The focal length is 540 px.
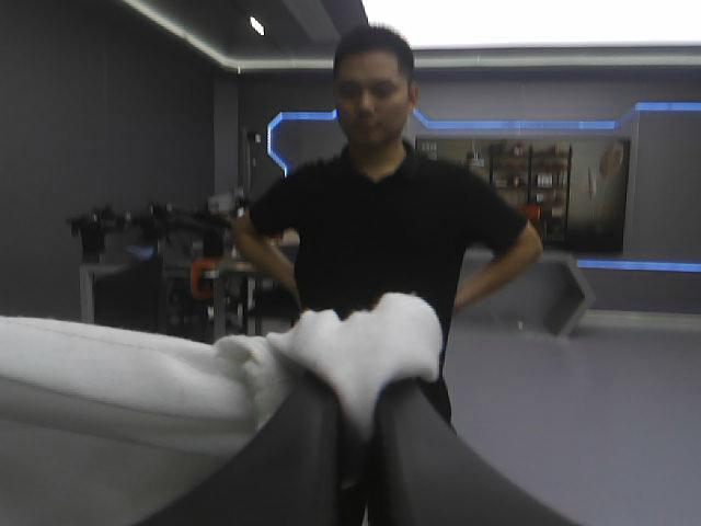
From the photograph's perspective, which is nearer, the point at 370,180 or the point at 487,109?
the point at 370,180

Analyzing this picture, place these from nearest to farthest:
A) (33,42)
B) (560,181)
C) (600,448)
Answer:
(600,448) < (33,42) < (560,181)

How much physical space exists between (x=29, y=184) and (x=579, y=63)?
2947 millimetres

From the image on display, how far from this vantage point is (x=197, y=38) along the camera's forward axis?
137.47 inches

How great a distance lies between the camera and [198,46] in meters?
3.499

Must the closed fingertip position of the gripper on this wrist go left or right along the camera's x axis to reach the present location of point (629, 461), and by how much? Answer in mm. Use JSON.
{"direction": "right", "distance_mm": 831}

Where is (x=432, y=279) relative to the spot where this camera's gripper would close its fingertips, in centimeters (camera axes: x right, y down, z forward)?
(15.6, 4.9, 90.5)

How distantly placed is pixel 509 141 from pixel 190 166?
210.8cm

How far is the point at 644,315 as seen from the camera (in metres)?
3.205

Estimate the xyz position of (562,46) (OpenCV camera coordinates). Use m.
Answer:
(1.198, -1.073, 3.066)

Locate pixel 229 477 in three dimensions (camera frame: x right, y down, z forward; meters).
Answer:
(-0.015, 0.031, 0.069)

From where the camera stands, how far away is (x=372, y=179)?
1.013 metres

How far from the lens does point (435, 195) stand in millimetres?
1004

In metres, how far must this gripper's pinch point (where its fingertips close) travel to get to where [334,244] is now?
0.920

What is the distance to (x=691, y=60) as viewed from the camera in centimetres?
298.8

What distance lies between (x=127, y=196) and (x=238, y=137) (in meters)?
1.066

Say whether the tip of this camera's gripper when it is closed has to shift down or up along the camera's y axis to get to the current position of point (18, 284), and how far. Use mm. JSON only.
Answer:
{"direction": "down", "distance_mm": 185}

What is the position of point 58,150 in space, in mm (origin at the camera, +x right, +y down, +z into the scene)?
(-1438, -430, 2705)

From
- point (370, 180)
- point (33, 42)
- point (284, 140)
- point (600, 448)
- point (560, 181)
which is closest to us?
point (370, 180)

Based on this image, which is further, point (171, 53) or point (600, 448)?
point (171, 53)

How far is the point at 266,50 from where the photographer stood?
3711mm

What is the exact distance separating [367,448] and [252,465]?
3.0cm

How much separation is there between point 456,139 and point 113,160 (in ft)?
6.534

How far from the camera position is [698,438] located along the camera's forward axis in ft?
5.821

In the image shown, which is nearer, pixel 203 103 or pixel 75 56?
pixel 75 56

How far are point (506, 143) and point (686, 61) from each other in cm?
102.3

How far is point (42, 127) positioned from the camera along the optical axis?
8.561 ft
